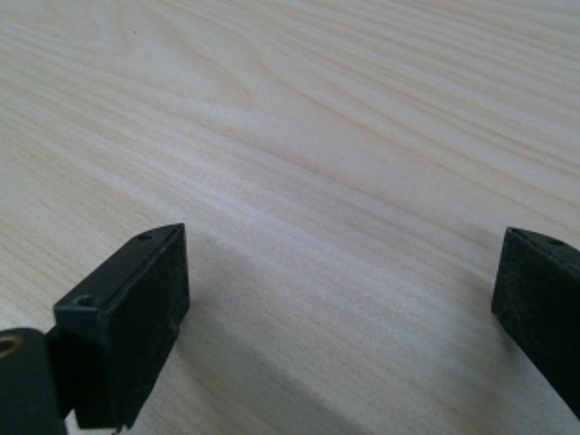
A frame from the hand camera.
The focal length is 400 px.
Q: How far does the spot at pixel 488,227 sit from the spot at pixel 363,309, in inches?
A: 1.8 inches
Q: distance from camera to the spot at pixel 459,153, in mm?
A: 125 millimetres
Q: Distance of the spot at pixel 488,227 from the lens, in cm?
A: 11.2 centimetres
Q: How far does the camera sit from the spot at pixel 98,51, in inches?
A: 6.0 inches
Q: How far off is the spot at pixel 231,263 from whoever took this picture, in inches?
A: 4.3 inches
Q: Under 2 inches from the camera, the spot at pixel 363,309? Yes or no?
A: No
